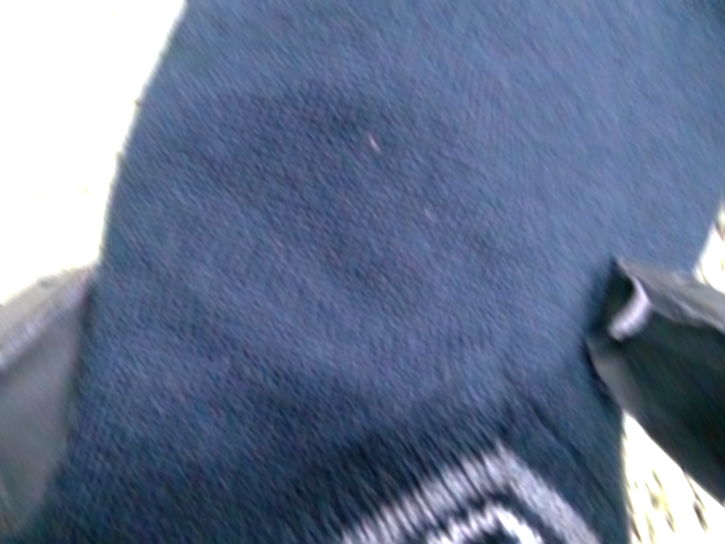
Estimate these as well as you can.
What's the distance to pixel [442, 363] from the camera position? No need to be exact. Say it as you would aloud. Seven centimetres
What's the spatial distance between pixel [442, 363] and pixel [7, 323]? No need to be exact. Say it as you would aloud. Six centimetres
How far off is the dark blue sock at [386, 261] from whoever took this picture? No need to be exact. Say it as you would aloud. Seven centimetres
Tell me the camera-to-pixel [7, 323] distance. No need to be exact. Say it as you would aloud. Six centimetres
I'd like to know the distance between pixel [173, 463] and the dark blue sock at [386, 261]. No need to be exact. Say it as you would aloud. Four centimetres
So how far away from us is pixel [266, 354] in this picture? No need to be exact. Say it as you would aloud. Six centimetres
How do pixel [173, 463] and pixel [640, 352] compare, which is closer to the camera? Pixel [173, 463]
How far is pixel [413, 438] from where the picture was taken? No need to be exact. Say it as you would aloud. Six centimetres
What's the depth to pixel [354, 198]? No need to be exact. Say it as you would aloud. Seven centimetres
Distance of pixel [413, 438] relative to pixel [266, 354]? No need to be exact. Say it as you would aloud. Two centimetres
